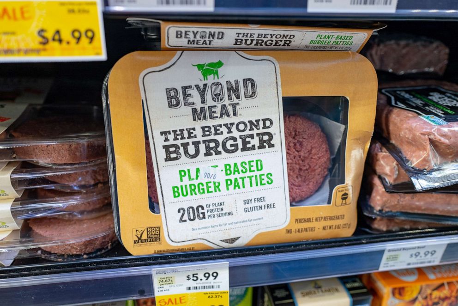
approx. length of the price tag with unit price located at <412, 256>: 2.4 inches
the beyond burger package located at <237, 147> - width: 9.0 inches
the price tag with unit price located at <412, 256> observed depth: 17.3 inches
